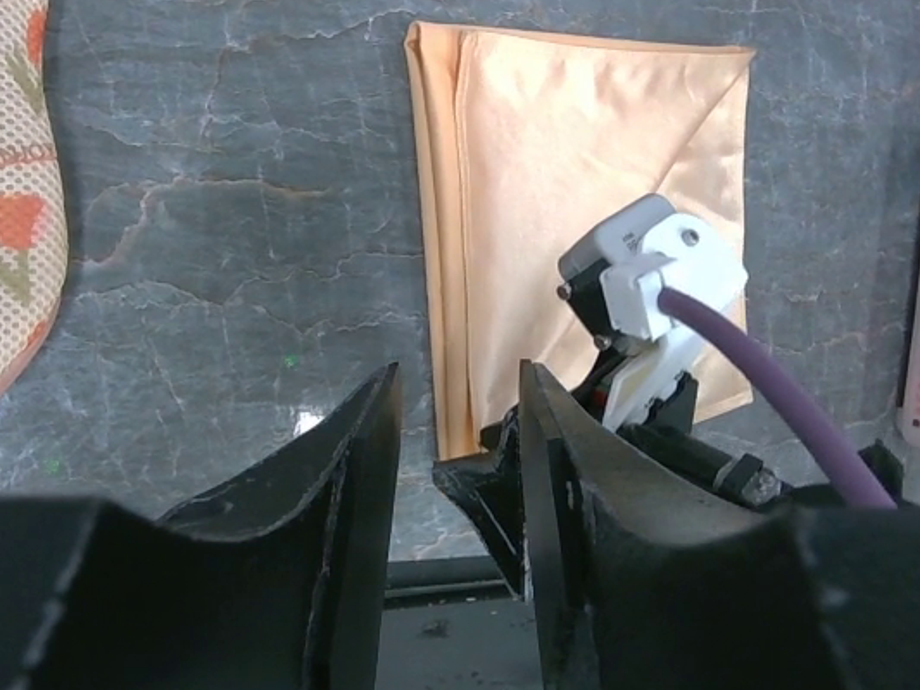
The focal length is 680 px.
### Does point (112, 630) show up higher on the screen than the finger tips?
no

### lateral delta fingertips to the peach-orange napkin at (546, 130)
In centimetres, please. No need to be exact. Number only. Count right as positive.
5

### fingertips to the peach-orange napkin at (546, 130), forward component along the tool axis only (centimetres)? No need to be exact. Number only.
24

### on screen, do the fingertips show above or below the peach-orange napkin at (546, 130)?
below

